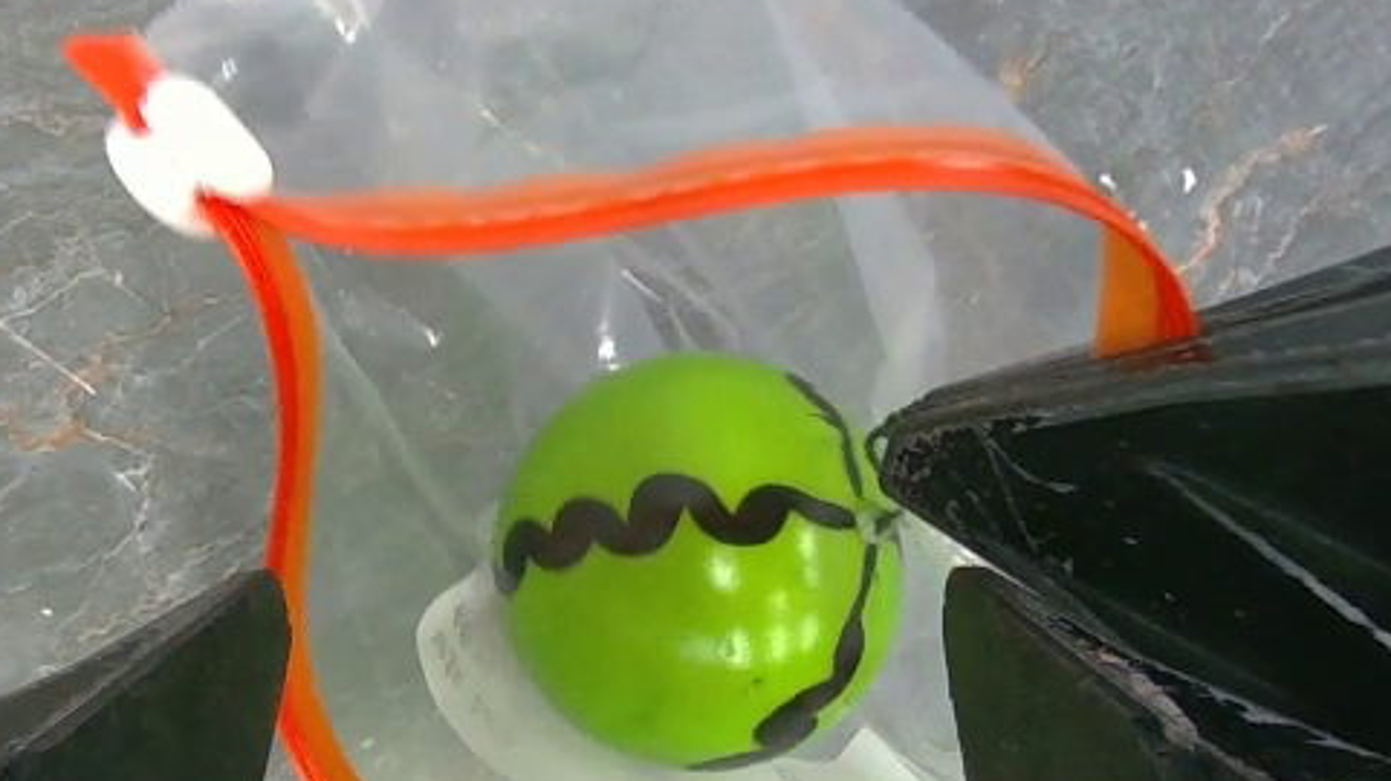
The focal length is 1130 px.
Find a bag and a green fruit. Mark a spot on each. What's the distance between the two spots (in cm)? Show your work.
Bag: at (452, 102), depth ≈ 34.4 cm
Green fruit: at (698, 551), depth ≈ 19.6 cm
Offset in the image plane ≈ 14.0 cm
Depth offset = 34.4 − 19.6 = 14.8 cm
Distance = √(offset in the image plane² + depth offset²) = √(14.0² + 14.8²) = 20.4 cm
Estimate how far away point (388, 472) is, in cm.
31.8
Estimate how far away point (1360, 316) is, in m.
0.11
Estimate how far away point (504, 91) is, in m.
0.35
